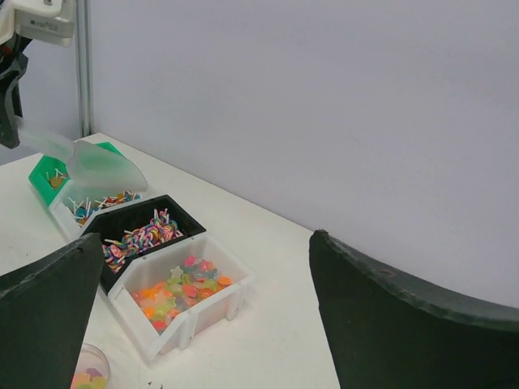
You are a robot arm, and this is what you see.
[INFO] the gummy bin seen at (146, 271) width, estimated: 13.2 cm
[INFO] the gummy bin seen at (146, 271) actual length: 19.1 cm
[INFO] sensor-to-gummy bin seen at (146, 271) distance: 51.9 cm
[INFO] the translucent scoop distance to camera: 68.4 cm
